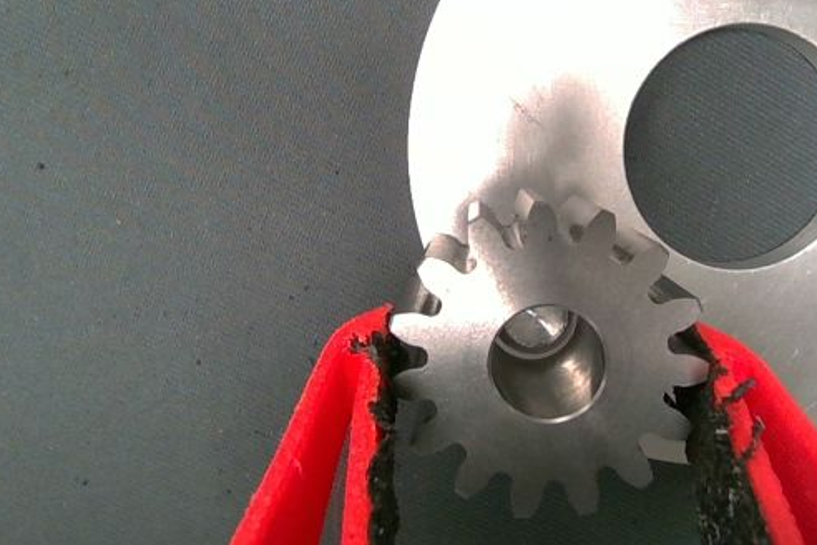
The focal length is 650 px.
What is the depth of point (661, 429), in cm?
8.4
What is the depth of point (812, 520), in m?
0.068
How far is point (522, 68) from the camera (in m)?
0.131
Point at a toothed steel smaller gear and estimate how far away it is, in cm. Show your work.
Location: (500, 306)
Edges: (539, 200), (557, 481)
Apparent span = √((557 - 539)² + (481 - 200)²) = 282 px
Physical span ≈ 3.7 cm
Distance = focal length × physical span / apparent span = 650 × 3.7 / 282 = 8.5 cm
